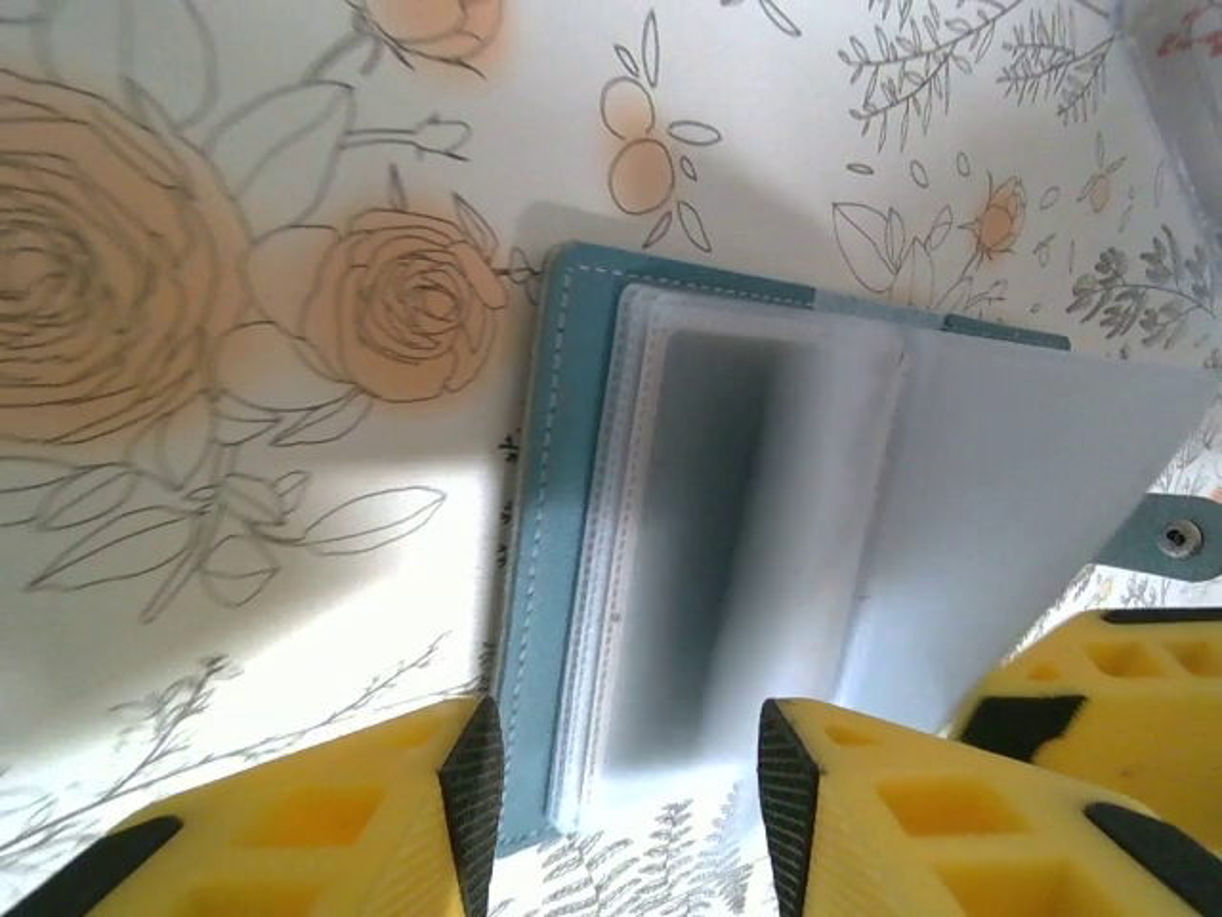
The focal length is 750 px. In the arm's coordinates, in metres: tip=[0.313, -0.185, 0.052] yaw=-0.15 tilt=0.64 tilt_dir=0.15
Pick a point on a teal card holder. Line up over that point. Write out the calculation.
Teal card holder: pixel (566, 478)
Where the gripper would land: (506, 625)
Offset right in the picture ≈ 0.011 m
Offset up in the picture ≈ 0.024 m
Picture right, in the arm's axes = (cos(yaw), sin(yaw)) = (cos(-0.15), sin(-0.15)) = (0.989, -0.149)
Picture up, in the arm's axes = (-sin(yaw), cos(yaw)) = (0.149, 0.989)
Move = offset right × picture right + offset up × picture up = 0.011 × (0.989, -0.149) + 0.024 × (0.149, 0.989) = (0.014, 0.022) m
New position = tip + move = (0.313, -0.185) + (0.014, 0.022) = (0.327, -0.163) m
Length of the move = √(0.014² + 0.022²) = 0.026 m
Already lined up (within 0.02 m)? 0.026 ≥ 0.02, so no
